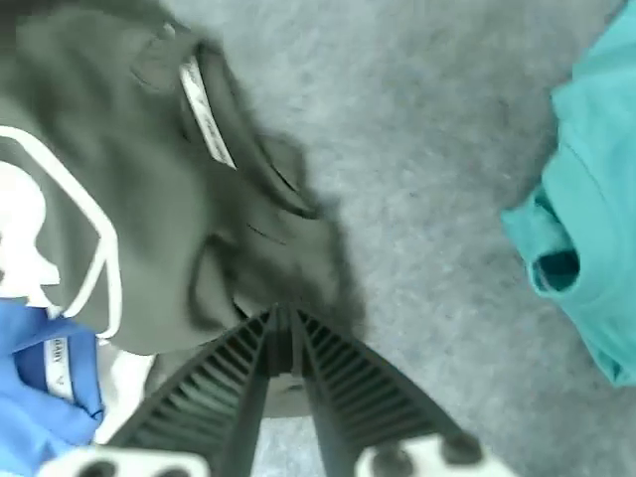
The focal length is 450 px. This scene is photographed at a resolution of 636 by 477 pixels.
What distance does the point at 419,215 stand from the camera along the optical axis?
247 mm

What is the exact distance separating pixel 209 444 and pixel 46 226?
0.138m

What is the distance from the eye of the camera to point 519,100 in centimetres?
23.7

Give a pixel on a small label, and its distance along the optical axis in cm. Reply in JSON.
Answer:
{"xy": [57, 363], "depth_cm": 23.7}

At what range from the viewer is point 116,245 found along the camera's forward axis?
184 millimetres

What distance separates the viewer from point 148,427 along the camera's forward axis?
3.30 inches

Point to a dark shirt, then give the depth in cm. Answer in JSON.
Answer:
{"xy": [149, 218], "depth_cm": 18.8}

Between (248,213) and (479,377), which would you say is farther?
(479,377)

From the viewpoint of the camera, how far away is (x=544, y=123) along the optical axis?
0.236 metres

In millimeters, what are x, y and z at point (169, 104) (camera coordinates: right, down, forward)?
(-71, -65, 217)

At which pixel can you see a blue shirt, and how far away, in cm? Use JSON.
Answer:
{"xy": [40, 397], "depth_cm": 23.3}

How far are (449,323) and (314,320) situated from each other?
0.151 metres

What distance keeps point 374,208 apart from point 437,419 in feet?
0.569

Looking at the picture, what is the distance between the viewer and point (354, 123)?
24.8 centimetres

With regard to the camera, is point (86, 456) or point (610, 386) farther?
point (610, 386)

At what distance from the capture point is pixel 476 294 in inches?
9.75

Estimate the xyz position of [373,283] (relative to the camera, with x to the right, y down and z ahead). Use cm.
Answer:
(3.3, 2.5, 25.4)

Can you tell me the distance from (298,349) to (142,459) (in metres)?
0.053

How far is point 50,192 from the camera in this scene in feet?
0.580

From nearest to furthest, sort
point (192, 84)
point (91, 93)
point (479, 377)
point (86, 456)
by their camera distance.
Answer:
point (86, 456) → point (91, 93) → point (192, 84) → point (479, 377)
